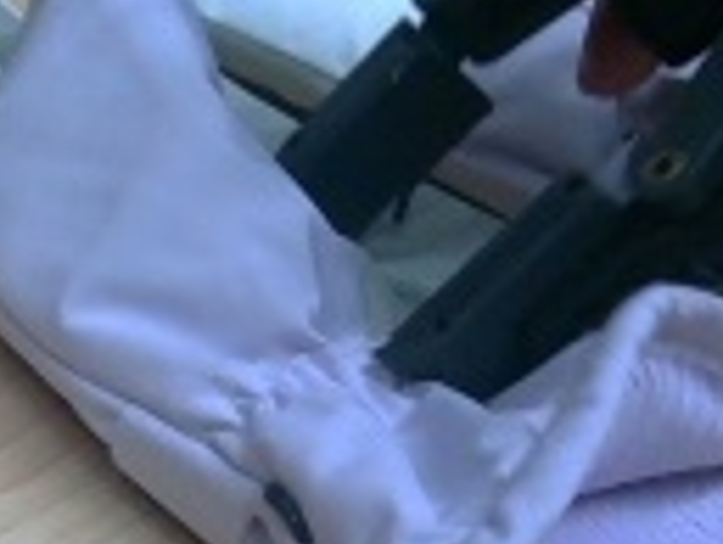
the surface at (591, 462) to the glove located at (126, 260) straight line - 0.079m
Euclidean the surface at (423, 232)–the surface at (215, 339) - 0.106m
proximity winner the surface at (423, 232) vs the surface at (215, 339) - The surface at (215, 339)
spatial distance the surface at (652, 518) to the surface at (238, 260) - 0.071m
the surface at (686, 159) → the surface at (367, 367) length - 0.050m
the surface at (591, 462) depth (from camera) - 0.155m
